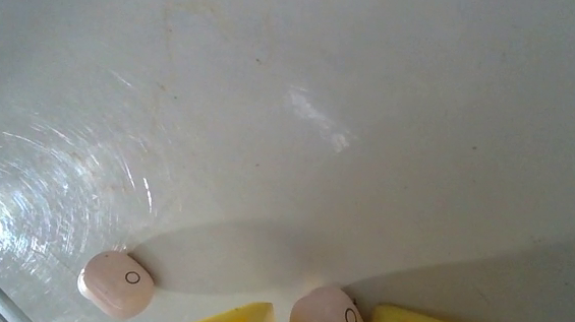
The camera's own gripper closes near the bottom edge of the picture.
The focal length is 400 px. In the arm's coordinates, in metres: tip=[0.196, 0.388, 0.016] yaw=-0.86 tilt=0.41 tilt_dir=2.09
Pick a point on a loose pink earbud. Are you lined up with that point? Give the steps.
Loose pink earbud: at (115, 283)
Going straight down, the gripper lands at: (324, 321)
Error right in the picture ≈ -0.061 m
Error up in the picture ≈ -0.004 m
Picture right, in the arm's axes = (cos(yaw), sin(yaw)) = (cos(-0.86), sin(-0.86)) = (0.652, -0.758)
Picture up, in the arm's axes = (-sin(yaw), cos(yaw)) = (0.758, 0.652)
Move = error right × picture right + error up × picture up = -0.061 × (0.652, -0.758) + (-0.004) × (0.758, 0.652) = (-0.043, 0.044) m
Goal = tip + move = (0.196, 0.388) + (-0.043, 0.044) = (0.153, 0.432) m
Length of the move = √((-0.043)² + 0.044²) = 0.062 m
Lined up (within 0.02 m)? 0.062 ≥ 0.02, so no
